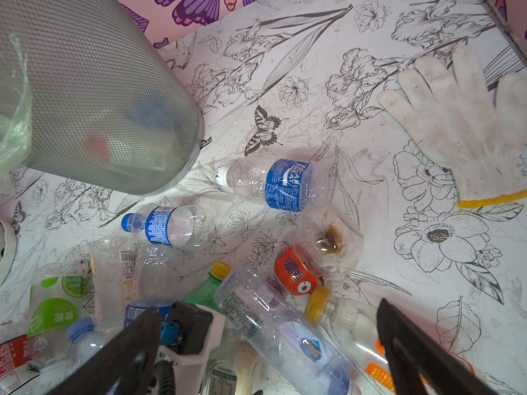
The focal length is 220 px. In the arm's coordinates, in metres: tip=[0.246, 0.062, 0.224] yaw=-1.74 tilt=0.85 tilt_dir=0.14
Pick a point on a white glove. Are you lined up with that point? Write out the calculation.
White glove: pixel (464, 119)
Going straight down, the gripper lands at: (319, 293)
Error right in the picture ≈ 0.195 m
Error up in the picture ≈ 0.199 m
Picture right, in the arm's axes = (cos(yaw), sin(yaw)) = (cos(-1.74), sin(-1.74)) = (-0.168, -0.986)
Picture up, in the arm's axes = (-sin(yaw), cos(yaw)) = (0.986, -0.168)
Move = error right · picture right + error up · picture up = 0.195 · (-0.168, -0.986) + 0.199 · (0.986, -0.168) = (0.163, -0.226) m
Target = tip + move = (0.246, 0.062) + (0.163, -0.226) = (0.409, -0.164) m
Distance to move = √(0.163² + (-0.226)²) = 0.279 m
Lined up (within 0.02 m)? 0.279 ≥ 0.02, so no
